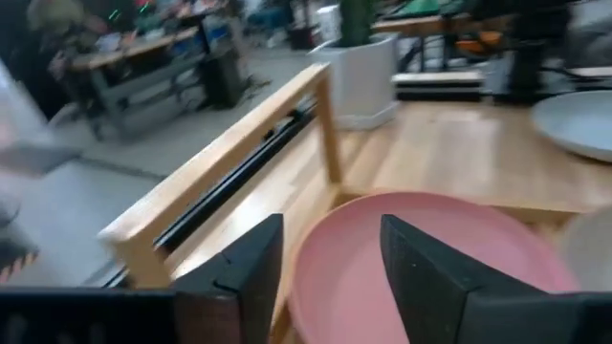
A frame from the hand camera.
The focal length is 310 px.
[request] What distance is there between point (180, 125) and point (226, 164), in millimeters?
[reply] 3155 millimeters.
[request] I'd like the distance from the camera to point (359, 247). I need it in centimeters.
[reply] 28.7 centimeters.
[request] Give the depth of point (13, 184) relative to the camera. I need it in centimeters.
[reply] 252.1 centimeters.
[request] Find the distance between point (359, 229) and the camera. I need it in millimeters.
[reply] 304 millimeters.
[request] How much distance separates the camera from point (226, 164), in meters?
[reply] 0.193 meters.
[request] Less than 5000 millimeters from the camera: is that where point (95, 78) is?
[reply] Yep.
